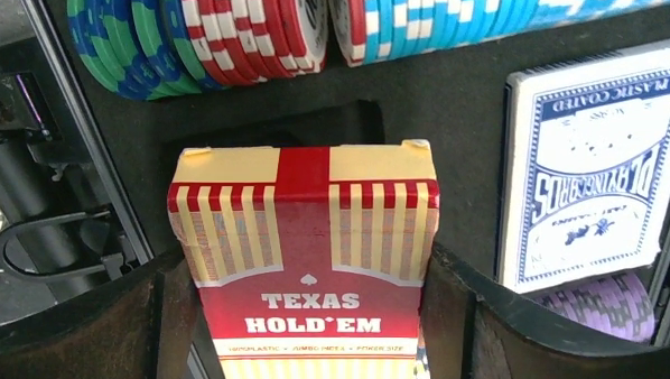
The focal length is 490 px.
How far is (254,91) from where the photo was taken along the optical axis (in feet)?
0.44

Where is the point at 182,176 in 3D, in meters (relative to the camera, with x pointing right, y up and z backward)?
(-0.038, 0.003, -0.120)

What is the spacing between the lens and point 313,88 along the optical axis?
13.8cm

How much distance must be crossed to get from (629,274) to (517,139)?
0.10m

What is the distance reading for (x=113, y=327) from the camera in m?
0.09

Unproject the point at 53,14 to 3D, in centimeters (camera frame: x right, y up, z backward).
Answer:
(-6.8, 4.2, -11.6)

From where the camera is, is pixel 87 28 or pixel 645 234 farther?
pixel 645 234

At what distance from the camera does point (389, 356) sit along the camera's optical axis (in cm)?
15.2

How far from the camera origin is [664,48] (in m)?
0.15

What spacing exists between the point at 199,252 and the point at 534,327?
0.274 feet

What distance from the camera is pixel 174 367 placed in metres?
0.12

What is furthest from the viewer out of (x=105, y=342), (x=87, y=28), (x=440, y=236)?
(x=440, y=236)

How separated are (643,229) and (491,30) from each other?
11.3 centimetres

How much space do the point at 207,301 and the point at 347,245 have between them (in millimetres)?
46

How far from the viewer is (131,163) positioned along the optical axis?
14.0 centimetres

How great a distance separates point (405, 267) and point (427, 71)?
0.06m

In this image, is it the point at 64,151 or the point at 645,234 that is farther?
the point at 645,234

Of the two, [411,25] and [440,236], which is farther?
[440,236]

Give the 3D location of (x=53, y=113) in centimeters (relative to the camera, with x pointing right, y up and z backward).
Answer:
(-7.8, 2.1, -13.2)

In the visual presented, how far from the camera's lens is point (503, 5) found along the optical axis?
11.9 cm

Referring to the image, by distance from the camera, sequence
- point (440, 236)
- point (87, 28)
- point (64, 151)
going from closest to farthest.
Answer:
point (87, 28) < point (64, 151) < point (440, 236)

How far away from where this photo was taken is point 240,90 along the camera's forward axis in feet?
0.44

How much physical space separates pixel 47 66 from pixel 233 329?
0.289 feet
